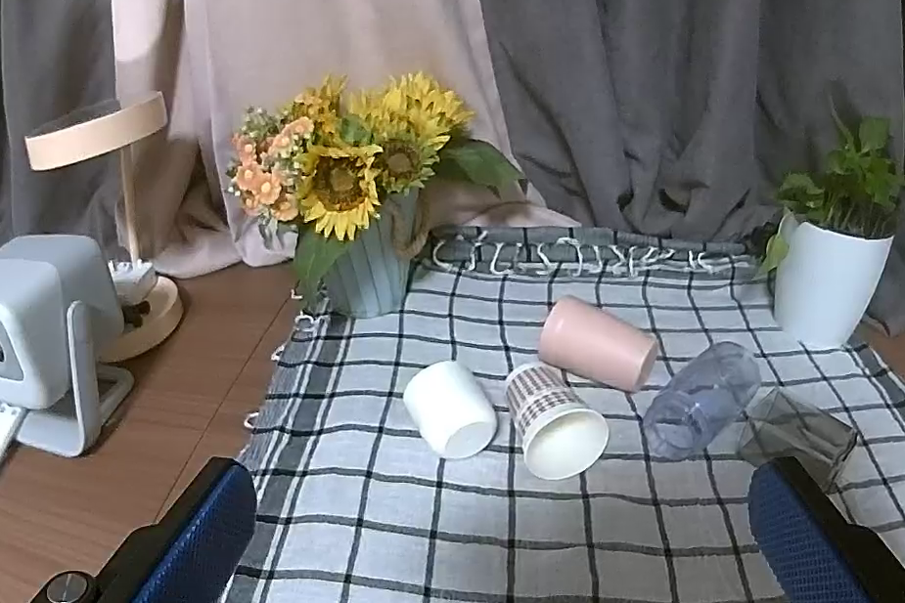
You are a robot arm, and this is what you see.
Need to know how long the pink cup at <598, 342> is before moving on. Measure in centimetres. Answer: 11.6 cm
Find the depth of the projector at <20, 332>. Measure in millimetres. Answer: 393 mm
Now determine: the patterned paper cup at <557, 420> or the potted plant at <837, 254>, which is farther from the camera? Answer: the potted plant
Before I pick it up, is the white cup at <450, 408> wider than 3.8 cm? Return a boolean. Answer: true
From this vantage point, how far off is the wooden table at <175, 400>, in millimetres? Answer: 574 mm
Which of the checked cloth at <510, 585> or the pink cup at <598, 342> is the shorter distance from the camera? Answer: the checked cloth
